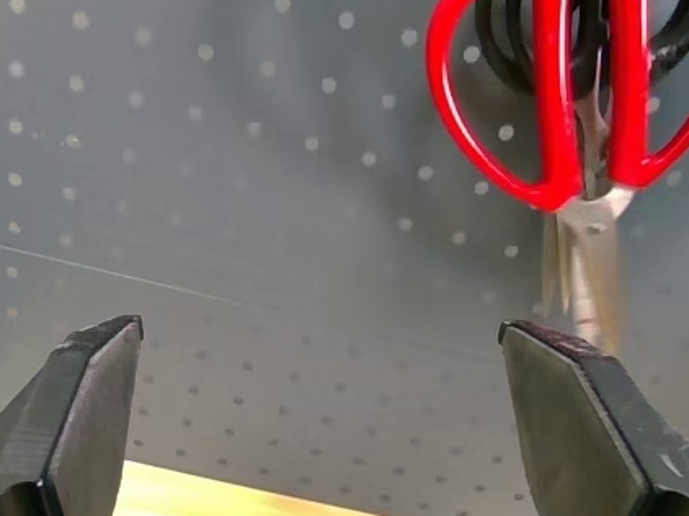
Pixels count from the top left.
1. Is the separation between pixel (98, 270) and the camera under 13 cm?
Nope
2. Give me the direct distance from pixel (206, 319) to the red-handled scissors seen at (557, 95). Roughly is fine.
Approximately 18 cm
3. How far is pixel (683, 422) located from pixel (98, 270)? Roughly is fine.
Approximately 30 cm
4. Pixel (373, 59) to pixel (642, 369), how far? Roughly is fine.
Approximately 20 cm
